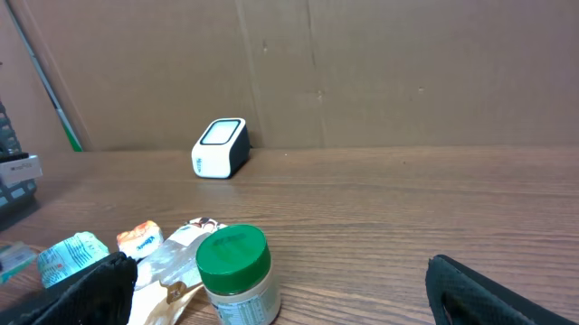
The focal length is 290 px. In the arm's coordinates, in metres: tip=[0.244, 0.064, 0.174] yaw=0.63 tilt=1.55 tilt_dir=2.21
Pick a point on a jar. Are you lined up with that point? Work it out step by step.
Jar: at (233, 257)
Going straight down, the gripper lands: below the image
Error right in the image ≈ -0.063 m
Error up in the image ≈ 0.122 m
Image right, in the arm's axes = (cos(yaw), sin(yaw)) = (cos(0.63), sin(0.63)) = (0.808, 0.589)
Image up, in the arm's axes = (-sin(yaw), cos(yaw)) = (-0.589, 0.808)
Move = error right * image right + error up * image up = -0.063 * (0.808, 0.589) + 0.122 * (-0.589, 0.808) = (-0.123, 0.061) m
Goal = tip + move = (0.244, 0.064) + (-0.123, 0.061) = (0.121, 0.125) m
Length of the move = sqrt((-0.123)^2 + 0.061^2) = 0.137 m
Lined up (within 0.02 m)? 0.137 >= 0.02, so no
